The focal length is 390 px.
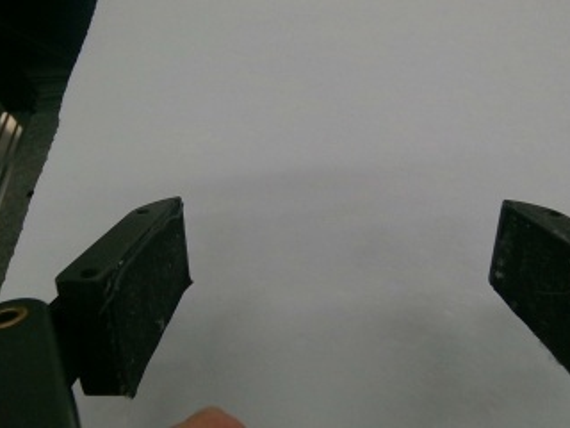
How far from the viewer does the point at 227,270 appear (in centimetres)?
15.9

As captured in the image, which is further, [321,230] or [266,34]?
[266,34]

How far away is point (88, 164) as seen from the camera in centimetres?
20.0

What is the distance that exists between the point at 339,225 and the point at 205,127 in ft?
0.310

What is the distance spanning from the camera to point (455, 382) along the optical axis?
12.5cm

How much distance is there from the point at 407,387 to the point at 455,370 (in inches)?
0.70

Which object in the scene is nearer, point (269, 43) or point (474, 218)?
point (474, 218)

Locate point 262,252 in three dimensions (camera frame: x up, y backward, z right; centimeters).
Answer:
(-1.6, -16.3, -0.9)

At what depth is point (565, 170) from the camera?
17.4cm

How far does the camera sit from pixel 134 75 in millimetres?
241

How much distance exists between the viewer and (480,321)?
0.136 meters

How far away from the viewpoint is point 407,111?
8.12 inches

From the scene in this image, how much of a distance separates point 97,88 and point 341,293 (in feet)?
0.635

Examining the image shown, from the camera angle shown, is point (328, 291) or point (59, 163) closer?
point (328, 291)

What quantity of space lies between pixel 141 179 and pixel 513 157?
0.181 metres

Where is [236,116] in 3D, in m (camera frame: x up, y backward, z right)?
(0.053, -0.213, -0.027)

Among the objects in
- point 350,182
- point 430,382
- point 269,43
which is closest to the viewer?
point 430,382

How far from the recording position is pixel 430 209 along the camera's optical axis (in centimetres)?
16.8

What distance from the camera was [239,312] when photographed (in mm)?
146

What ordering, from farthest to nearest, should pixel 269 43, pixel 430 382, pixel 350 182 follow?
pixel 269 43, pixel 350 182, pixel 430 382

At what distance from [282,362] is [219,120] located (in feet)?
0.440

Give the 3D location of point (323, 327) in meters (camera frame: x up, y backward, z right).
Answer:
(-0.041, -0.140, 0.014)

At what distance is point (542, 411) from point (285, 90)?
18.9 cm
